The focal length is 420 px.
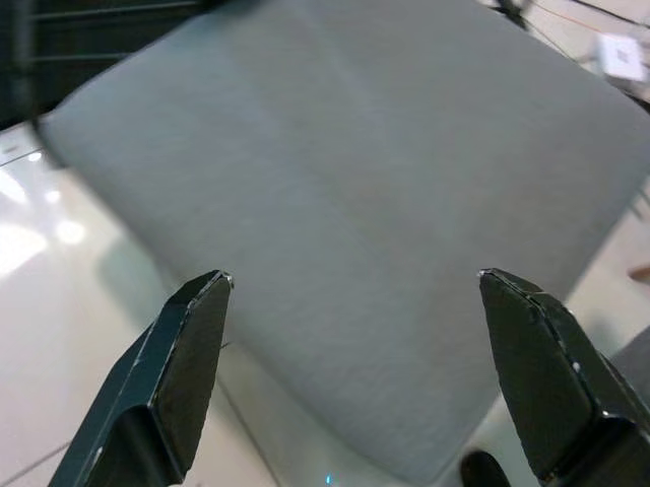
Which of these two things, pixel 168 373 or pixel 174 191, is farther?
pixel 174 191

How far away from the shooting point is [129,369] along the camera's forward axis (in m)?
0.072

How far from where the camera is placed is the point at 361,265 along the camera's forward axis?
1.325 ft

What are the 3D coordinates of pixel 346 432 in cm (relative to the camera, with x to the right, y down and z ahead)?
(1.9, 17.0, 36.6)

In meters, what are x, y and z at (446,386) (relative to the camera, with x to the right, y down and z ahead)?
(0.107, 0.129, 0.367)

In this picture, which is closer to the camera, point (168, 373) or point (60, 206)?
point (168, 373)

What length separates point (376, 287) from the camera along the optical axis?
1.298 ft

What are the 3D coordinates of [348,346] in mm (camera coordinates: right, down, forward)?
(21, 96, 378)

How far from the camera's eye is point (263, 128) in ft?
1.529

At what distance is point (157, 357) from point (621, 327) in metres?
0.949

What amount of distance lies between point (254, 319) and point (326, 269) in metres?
0.084

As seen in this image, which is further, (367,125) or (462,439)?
(367,125)

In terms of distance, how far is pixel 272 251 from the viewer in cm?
40.8

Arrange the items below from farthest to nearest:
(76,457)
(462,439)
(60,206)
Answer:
(60,206) → (462,439) → (76,457)

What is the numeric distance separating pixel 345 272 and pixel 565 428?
33.0cm

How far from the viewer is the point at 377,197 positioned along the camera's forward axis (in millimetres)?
432

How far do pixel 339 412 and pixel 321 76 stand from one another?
37.9 centimetres

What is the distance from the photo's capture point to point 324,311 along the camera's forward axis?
15.26 inches

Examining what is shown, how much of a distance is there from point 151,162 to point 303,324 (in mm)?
243

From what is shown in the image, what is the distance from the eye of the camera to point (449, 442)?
362 millimetres

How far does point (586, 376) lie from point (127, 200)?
0.468 meters

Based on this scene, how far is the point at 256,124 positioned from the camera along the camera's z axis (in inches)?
18.47

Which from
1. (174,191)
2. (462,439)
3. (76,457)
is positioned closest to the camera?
(76,457)
